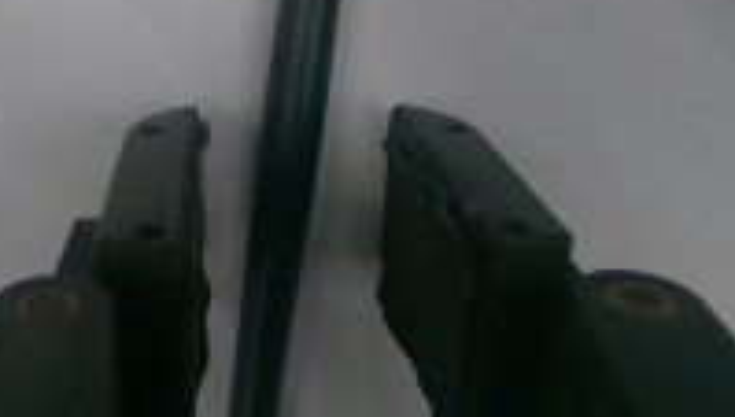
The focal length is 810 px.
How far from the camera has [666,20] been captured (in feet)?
0.373

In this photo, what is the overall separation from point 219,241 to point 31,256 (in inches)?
1.04

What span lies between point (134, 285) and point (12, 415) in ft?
0.056

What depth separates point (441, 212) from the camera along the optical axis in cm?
8.0

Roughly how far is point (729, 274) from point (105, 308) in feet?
0.312

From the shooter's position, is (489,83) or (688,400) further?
(489,83)

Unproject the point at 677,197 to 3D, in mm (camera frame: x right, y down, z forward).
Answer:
(42, -2, 121)

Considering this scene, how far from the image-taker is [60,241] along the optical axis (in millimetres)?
107

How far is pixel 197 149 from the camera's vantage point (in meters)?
0.097

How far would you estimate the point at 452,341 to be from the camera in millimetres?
79

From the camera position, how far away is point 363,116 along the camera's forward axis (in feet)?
0.361

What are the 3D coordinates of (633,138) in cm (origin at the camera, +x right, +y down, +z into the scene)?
(3.6, -1.0, 11.8)

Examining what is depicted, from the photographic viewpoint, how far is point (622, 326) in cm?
6.9

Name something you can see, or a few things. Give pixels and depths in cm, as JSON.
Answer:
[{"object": "makeup brush", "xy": [282, 178], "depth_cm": 10.4}]

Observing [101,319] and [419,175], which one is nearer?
[101,319]

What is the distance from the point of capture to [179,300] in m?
0.068

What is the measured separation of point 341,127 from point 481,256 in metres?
0.041

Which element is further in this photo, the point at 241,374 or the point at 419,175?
the point at 241,374
